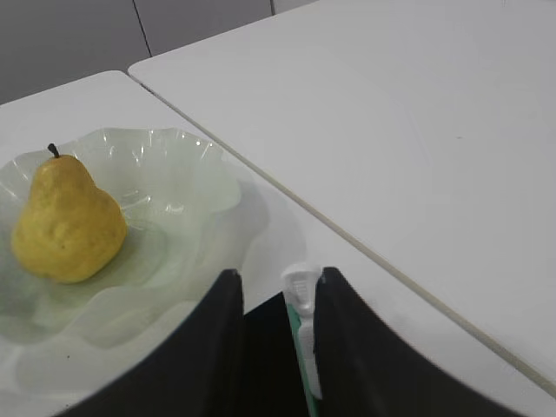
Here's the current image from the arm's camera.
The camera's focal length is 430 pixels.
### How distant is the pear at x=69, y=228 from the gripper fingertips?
218 millimetres

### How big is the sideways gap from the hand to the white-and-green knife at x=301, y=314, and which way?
Right 10 millimetres

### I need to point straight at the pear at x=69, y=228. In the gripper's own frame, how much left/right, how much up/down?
Left 136 millimetres, down 68 millimetres

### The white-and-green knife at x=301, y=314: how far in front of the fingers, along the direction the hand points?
22 millimetres

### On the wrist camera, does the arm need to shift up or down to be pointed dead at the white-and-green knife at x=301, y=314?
Down

